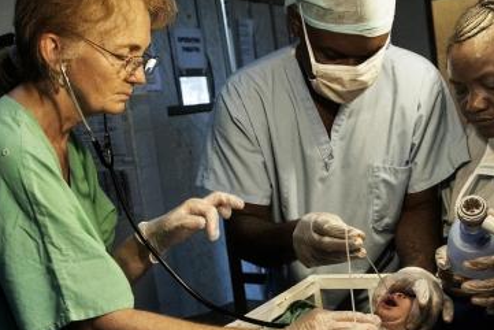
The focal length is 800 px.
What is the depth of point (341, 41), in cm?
145.7
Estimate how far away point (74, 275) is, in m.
0.953
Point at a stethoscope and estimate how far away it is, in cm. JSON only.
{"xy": [108, 165], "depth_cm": 112.5}
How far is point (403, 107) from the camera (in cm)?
157.2
